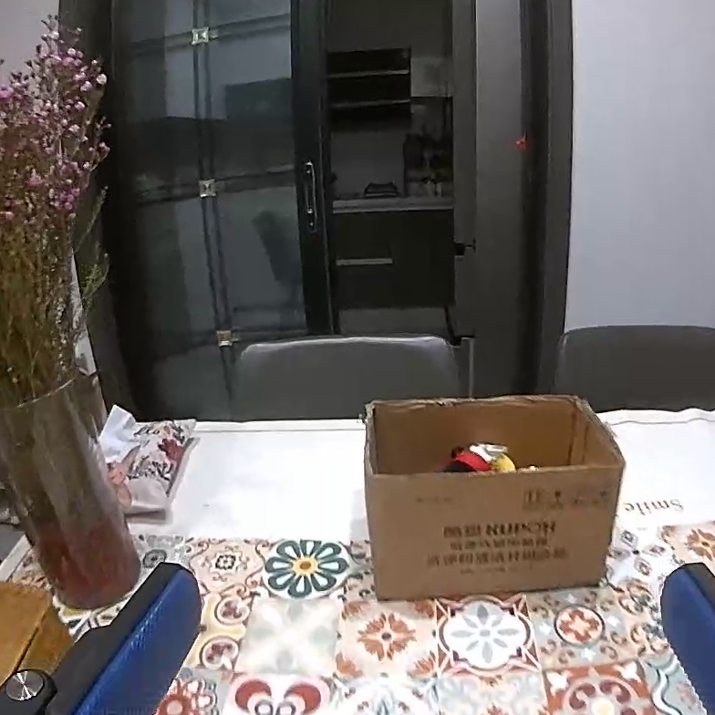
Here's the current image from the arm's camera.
the open cardboard box - width ... 9.0 inches
camera depth of the floral pouch ... 26.9 inches
3D distance between the open cardboard box at (x=492, y=519) and the floral pouch at (x=150, y=462) ... 18.5 inches
